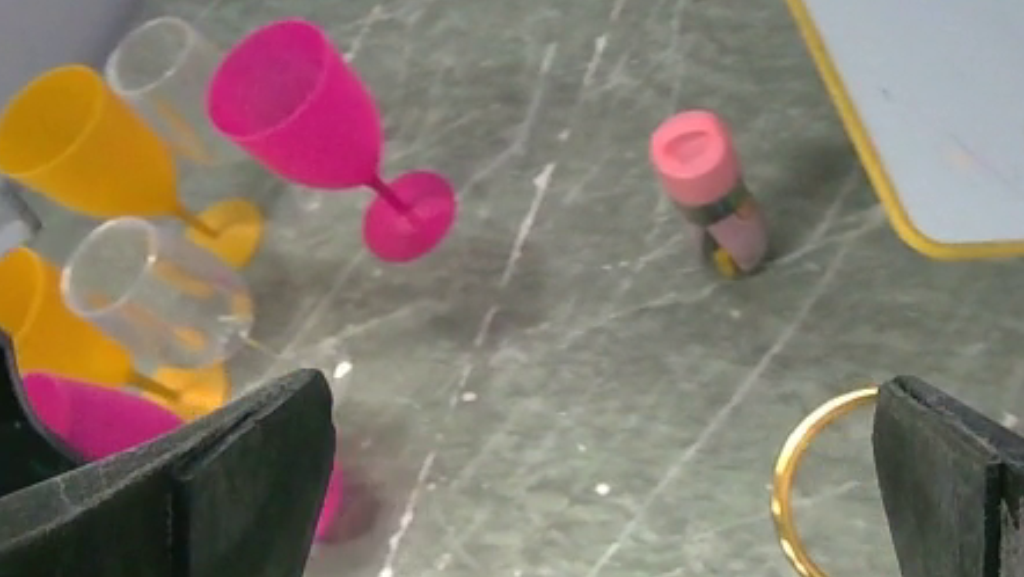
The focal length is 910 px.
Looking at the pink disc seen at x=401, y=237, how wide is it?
It measures about 0.047 m.
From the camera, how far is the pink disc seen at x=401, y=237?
Maybe 0.649 m.
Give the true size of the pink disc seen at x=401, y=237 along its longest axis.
Maybe 0.072 m.
